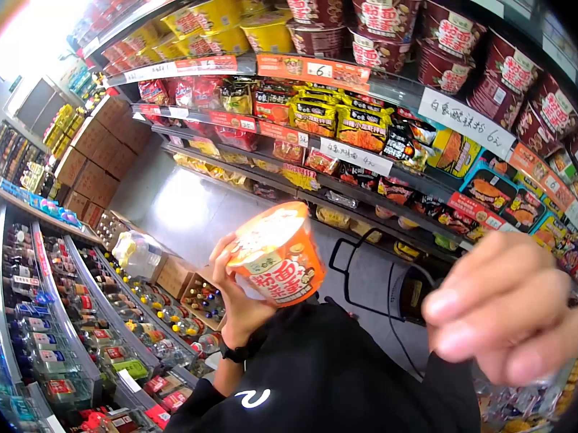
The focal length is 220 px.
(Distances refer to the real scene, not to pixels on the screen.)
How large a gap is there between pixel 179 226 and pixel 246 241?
1.754 m

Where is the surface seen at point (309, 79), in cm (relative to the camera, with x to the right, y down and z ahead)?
(5.2, -34.0, 47.4)

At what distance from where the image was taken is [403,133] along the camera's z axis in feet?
1.796

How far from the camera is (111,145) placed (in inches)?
73.15

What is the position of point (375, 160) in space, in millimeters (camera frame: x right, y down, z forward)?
(280, -181, 664)

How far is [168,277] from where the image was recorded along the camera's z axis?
4.385 feet

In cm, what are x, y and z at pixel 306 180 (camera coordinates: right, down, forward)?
(8.0, -16.5, 102.1)

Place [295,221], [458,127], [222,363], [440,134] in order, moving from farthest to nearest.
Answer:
[440,134] > [458,127] > [222,363] > [295,221]

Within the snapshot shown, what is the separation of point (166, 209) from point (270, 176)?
1.253m

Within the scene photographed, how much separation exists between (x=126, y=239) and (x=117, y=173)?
146.3cm

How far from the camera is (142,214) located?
201.7cm

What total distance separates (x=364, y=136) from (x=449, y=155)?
0.291m

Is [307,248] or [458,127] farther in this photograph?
[458,127]

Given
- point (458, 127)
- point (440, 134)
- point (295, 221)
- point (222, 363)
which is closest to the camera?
point (295, 221)

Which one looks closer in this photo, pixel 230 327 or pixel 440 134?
pixel 230 327

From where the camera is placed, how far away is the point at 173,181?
6.541 ft

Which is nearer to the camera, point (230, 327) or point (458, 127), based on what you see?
point (230, 327)

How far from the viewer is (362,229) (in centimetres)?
124.4

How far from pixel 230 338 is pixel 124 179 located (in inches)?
102.10

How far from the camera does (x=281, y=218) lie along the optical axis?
0.318 meters

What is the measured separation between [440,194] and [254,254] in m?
0.781

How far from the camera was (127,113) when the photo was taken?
5.659ft

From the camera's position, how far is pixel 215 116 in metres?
0.863
